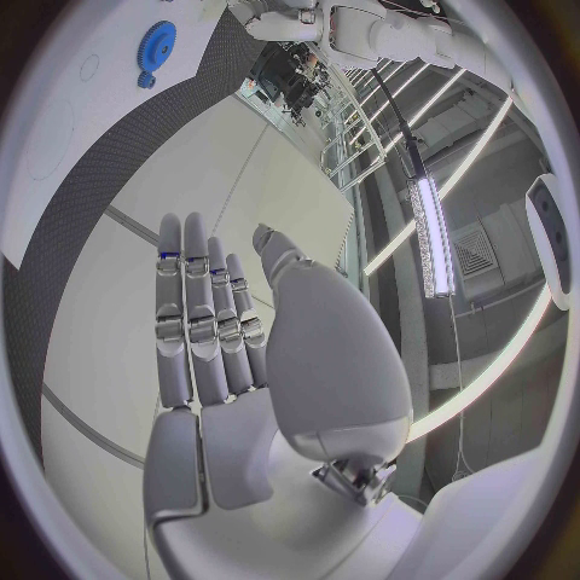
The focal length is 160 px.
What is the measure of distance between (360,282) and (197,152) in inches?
83.31

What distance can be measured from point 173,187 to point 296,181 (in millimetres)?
781

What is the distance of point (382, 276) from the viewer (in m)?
2.01

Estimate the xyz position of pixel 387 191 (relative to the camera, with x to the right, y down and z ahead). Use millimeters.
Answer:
(1560, -1198, 1994)

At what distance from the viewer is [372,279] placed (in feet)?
6.91

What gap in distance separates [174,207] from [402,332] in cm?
242.9

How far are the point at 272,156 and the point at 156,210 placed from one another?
0.76 meters

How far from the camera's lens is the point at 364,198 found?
224.8cm

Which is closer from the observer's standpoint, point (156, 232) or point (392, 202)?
point (156, 232)

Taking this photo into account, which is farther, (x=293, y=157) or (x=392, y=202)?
(x=392, y=202)

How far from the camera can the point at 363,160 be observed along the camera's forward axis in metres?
2.20

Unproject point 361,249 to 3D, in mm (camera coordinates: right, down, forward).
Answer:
(1073, -447, 2073)

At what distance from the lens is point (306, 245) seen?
3.718ft

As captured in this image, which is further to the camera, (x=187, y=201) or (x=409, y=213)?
(x=409, y=213)

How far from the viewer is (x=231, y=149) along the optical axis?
81.3 centimetres

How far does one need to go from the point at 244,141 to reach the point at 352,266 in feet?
6.02

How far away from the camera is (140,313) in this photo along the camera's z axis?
2.335 ft

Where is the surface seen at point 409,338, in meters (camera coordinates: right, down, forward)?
(1.508, 0.479, 1.588)

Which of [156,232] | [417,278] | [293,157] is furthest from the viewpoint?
[417,278]

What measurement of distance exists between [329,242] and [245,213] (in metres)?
0.64

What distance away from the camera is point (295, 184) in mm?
997

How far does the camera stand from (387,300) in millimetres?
1914

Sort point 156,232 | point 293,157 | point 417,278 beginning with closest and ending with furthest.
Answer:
1. point 156,232
2. point 293,157
3. point 417,278
